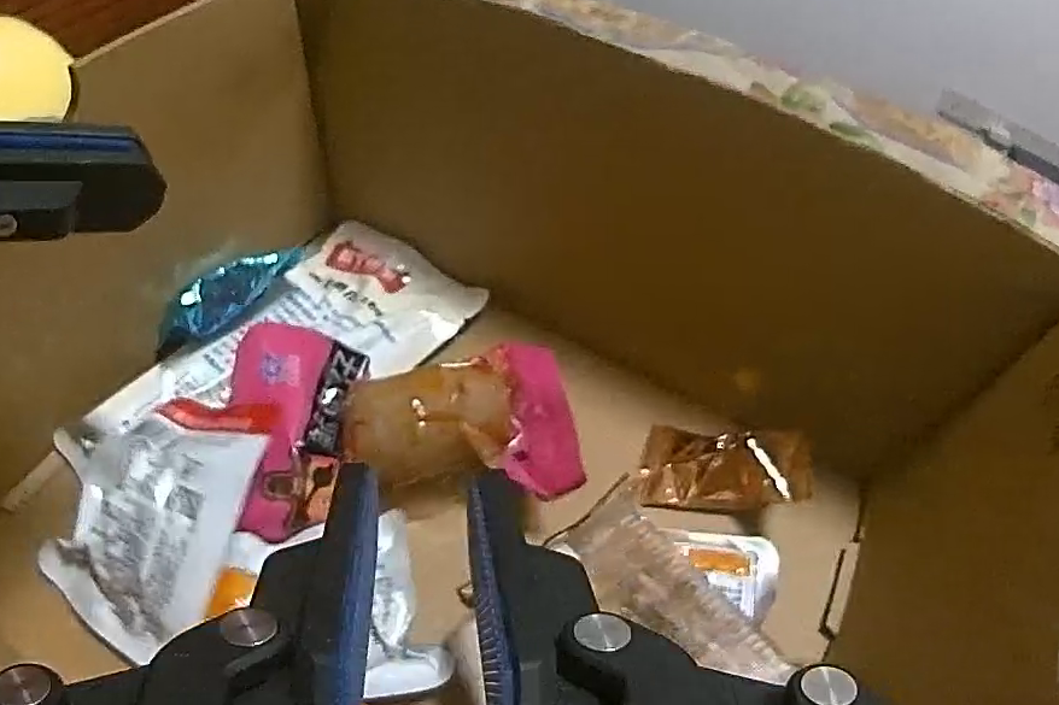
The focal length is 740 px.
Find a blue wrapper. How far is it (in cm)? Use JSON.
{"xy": [220, 297], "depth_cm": 27.1}
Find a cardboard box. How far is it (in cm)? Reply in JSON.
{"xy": [715, 259], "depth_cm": 23.5}
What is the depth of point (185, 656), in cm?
7.3
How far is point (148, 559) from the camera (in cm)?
18.7
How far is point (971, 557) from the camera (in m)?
0.15
